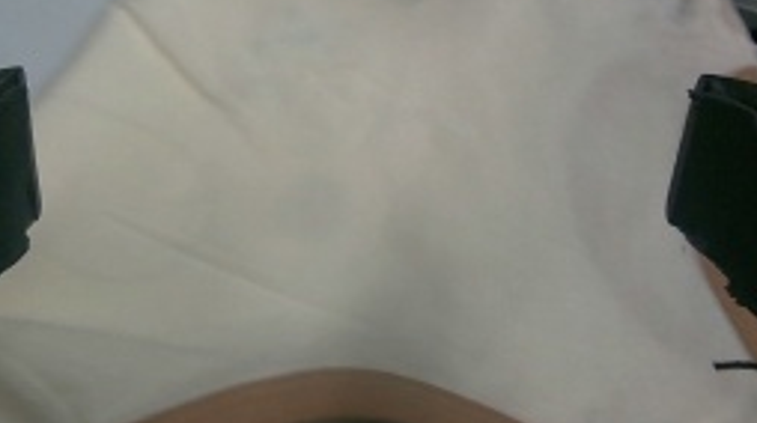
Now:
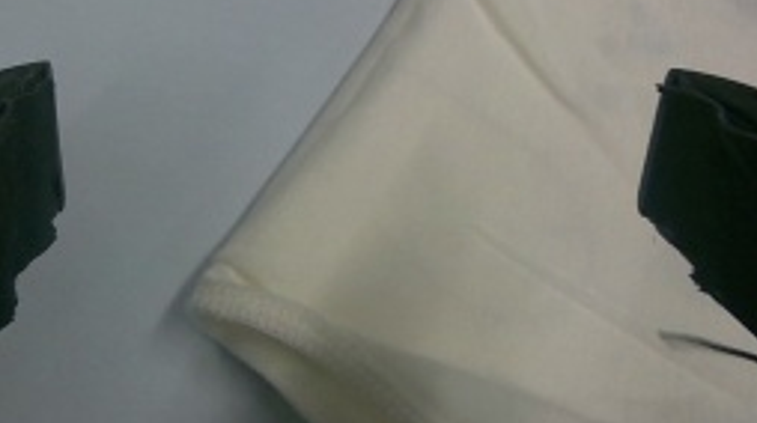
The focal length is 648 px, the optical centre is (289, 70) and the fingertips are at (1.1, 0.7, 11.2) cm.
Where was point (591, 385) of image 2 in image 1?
[190, 320]
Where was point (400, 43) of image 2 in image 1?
[62, 73]
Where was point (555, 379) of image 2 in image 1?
[160, 321]
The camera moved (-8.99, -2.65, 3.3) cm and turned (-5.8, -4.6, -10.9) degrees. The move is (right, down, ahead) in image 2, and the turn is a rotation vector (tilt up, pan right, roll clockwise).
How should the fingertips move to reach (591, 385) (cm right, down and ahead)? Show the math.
In image 1: (190, 320)
Lens distortion: small
With the camera's turn undone = (190, 320) rotated by (5.8, 4.6, 10.9) degrees = (207, 228)
Shift in x = 207 − 591 = -384 px
Pixels from centre = 207 − 289 = -82 px
Depth = (focal length × move right − pixels from centre × move ahead) / shift = (648 × (-8.99) − (-82) × 3.3) / (-384) = (-5825.52 − (-270.6)) / (-384) = -5554.92 / (-384) = 14.5 cm
Right of the camera ≈ 6.9 cm
Down from the camera ≈ 7.1 cm
From the fingertips = (right, down, depth) − fingertips = (6.9, 7.1, 14.5) − (1.1, 0.7, 11.2) = (5.8, 6.4, 3.3) cm
Would the fingertips close on that exact spot? no
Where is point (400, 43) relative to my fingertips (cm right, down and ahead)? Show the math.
In image 1: (62, 73)
Lens distortion: small
With the camera's turn undone = (62, 73) rotated by (5.8, 4.6, 10.9) degrees = (127, -29)
Shift in x = 127 − 400 = -273 px
Pixels from centre = 127 − 289 = -162 px
Depth = (focal length × move right − pixels from centre × move ahead) / shift = (648 × (-8.99) − (-162) × 3.3) / (-273) = (-5825.52 − (-534.6)) / (-273) = -5290.92 / (-273) = 19.4 cm
Right of the camera = (x − centre x) × depth / focal length = (400 − 289) × 19.4 / 648 = 3.3 cm
Down from the camera = (y − centre y) × depth / focal length = (43 − 70) × 19.4 / 648 = -0.8 cm
From the fingertips = (right, down, depth) − fingertips = (3.3, -0.8, 19.4) − (1.1, 0.7, 11.2) = (2.2, -1.5, 8.2) cm
Would the fingertips close on that exact spot? no
